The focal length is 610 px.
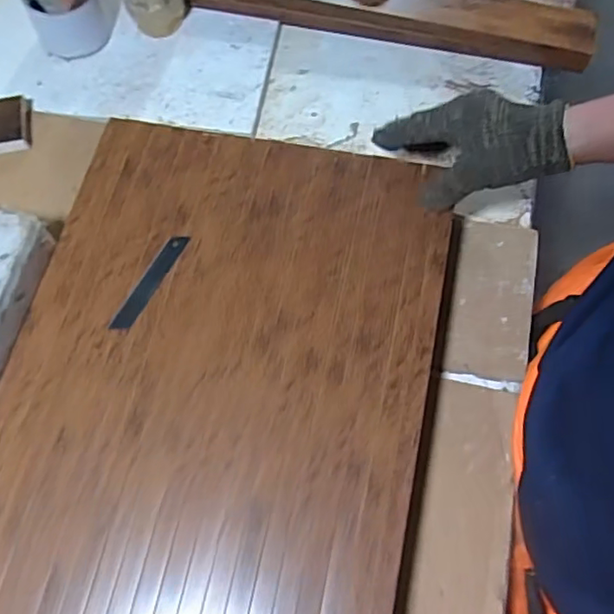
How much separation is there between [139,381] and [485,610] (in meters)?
0.316

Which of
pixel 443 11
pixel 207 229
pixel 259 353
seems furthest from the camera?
pixel 443 11

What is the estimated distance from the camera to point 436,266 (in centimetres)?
50.2

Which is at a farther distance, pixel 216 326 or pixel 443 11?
pixel 443 11

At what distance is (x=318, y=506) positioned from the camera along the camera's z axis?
0.421 meters

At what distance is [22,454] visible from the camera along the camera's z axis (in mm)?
447

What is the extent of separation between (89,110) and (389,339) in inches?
16.63

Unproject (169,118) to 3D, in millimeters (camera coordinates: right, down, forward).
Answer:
(-147, -201, 656)

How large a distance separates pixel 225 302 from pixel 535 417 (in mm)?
253

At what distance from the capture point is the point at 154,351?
0.479m

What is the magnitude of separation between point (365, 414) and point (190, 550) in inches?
6.26

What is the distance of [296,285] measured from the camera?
0.498m

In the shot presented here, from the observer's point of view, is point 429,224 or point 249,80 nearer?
point 429,224

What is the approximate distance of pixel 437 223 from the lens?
0.518 metres

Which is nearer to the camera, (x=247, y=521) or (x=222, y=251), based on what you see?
(x=247, y=521)

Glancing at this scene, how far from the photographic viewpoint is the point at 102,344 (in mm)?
485

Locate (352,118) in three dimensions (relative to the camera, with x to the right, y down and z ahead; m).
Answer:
(0.049, -0.202, 0.662)

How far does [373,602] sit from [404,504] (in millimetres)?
68

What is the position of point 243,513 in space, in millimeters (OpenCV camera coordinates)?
(-45, 148, 425)

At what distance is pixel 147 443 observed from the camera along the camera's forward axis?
1.462 feet

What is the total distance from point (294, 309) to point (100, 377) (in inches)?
6.37

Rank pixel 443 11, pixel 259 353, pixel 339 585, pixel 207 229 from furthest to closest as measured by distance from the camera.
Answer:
pixel 443 11 > pixel 207 229 > pixel 259 353 > pixel 339 585

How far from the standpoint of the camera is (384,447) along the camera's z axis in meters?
0.439
